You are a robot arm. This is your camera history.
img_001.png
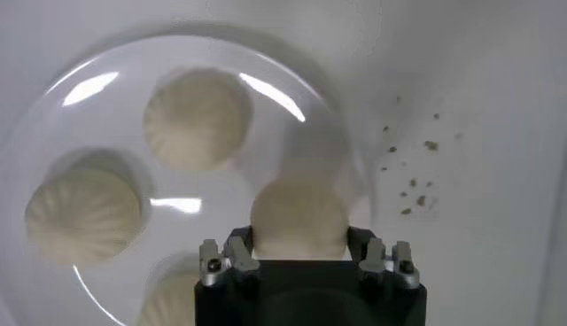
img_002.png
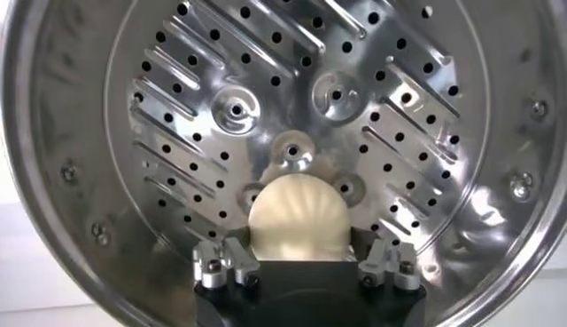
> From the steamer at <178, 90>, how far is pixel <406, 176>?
18.3 centimetres or so.
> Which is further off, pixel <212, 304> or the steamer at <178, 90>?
The steamer at <178, 90> sits farther back.
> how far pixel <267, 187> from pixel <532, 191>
Straight line: 17.7 centimetres.
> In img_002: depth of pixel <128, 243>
Pixel <128, 243> sits about 22.1 centimetres away.
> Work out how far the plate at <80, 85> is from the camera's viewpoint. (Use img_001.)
Roughly 23.5 centimetres.
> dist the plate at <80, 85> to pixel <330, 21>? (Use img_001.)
22.5 centimetres or so.
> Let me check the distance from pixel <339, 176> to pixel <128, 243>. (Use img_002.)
16.9 centimetres or so.
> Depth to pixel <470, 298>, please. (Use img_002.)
18.7 centimetres, roughly.
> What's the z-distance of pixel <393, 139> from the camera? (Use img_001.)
Maybe 29.1 centimetres.
